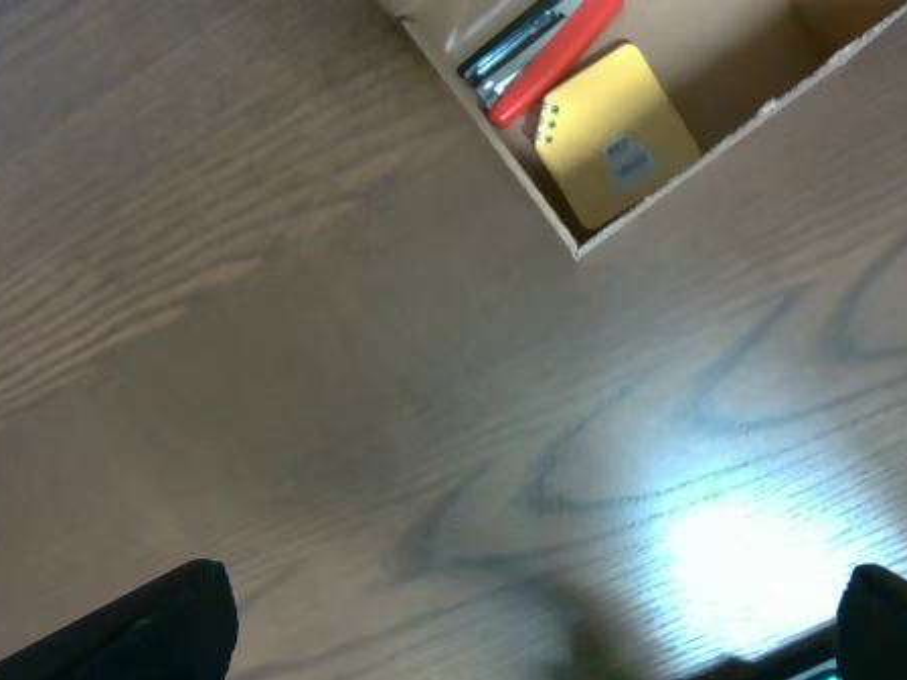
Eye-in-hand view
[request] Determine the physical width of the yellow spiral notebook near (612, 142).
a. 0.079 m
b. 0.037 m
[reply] a.
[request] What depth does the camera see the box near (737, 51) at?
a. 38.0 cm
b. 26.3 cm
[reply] a.
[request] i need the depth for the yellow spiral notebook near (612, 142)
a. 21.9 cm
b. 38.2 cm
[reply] b.
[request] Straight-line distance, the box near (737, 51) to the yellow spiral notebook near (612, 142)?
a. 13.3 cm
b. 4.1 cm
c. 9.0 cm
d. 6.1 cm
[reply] c.
